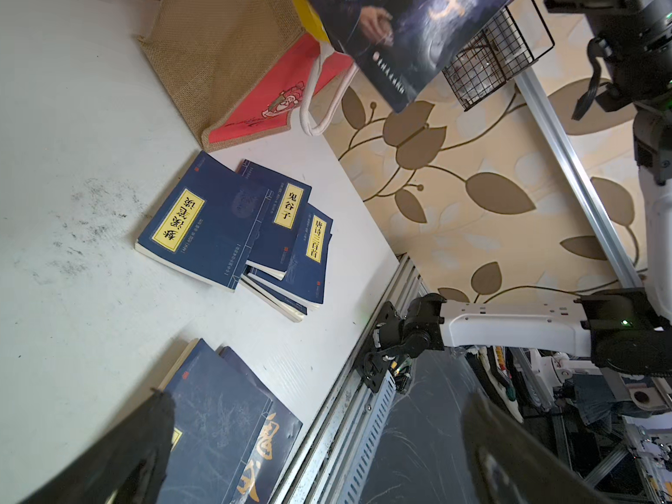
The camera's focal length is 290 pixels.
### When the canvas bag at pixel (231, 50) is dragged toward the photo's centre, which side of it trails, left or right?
left

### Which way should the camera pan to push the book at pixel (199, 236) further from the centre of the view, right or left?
right

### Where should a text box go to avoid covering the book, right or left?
right

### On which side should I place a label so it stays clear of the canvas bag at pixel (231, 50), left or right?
right

